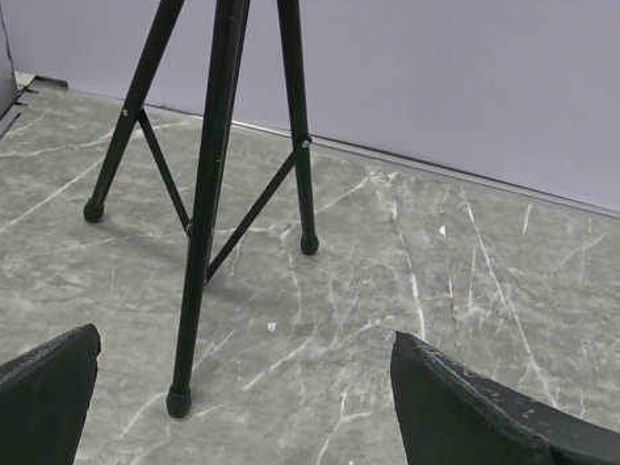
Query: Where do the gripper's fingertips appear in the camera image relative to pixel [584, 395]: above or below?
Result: above
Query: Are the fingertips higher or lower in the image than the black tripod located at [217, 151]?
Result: lower
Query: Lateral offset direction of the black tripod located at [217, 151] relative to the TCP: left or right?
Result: left
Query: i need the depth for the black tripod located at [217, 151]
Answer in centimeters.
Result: 29.5
